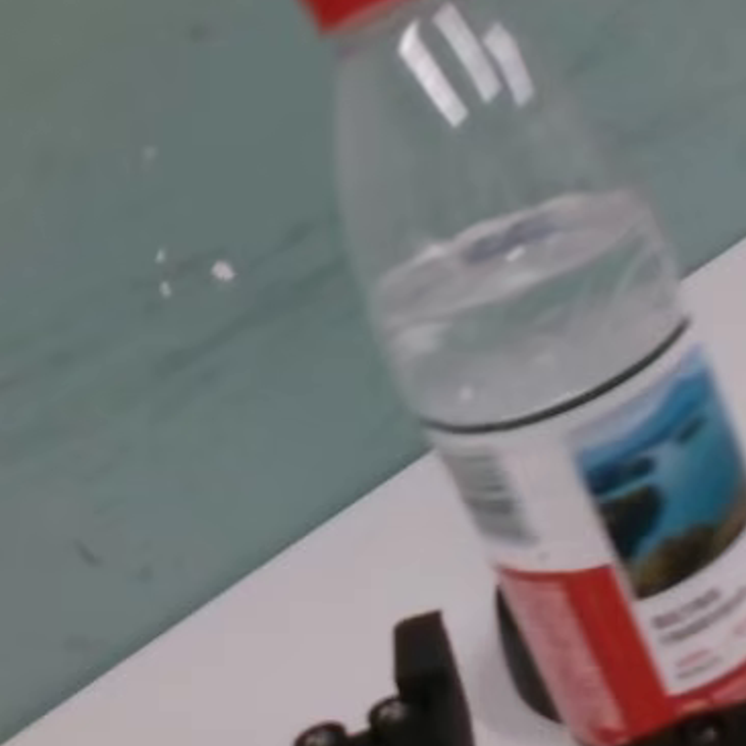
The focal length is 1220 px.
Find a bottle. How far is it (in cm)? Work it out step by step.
Position in the image: (516, 270)
Edge pixels: (393, 369), (668, 250)
Size in pixels = √((668 - 393)² + (369 - 250)²) = 300 px
Actual size ≈ 6.2 cm
Distance = focal length · actual size / size in pixels = 1220 · 6.2 / 300 = 25.2 cm
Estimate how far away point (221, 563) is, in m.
0.536
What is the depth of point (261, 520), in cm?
54.4
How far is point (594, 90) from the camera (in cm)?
61.2
